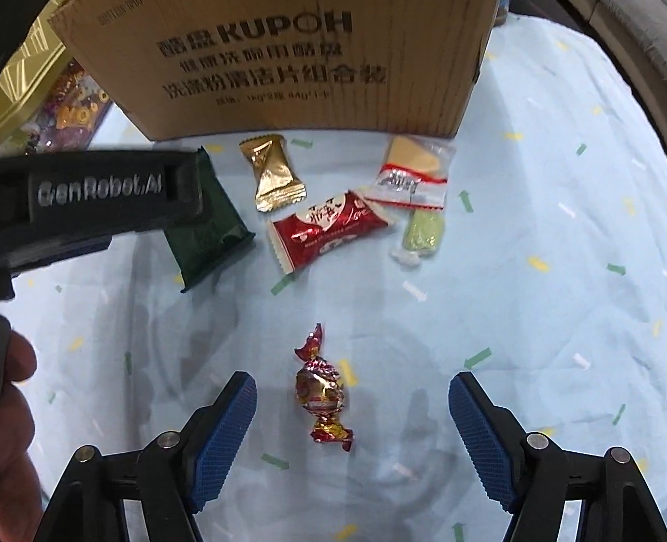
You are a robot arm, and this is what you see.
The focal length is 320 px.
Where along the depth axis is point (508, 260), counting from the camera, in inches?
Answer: about 6.3 inches
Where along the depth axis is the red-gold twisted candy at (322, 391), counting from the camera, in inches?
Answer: about 5.5 inches
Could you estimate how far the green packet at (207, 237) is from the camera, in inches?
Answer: about 6.9 inches
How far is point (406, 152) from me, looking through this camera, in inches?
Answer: about 7.0 inches
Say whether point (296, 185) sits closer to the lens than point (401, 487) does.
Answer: no
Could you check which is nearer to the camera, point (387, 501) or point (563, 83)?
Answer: point (387, 501)
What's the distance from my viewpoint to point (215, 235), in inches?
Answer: about 6.9 inches
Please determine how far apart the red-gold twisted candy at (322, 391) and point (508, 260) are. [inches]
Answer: about 4.8 inches
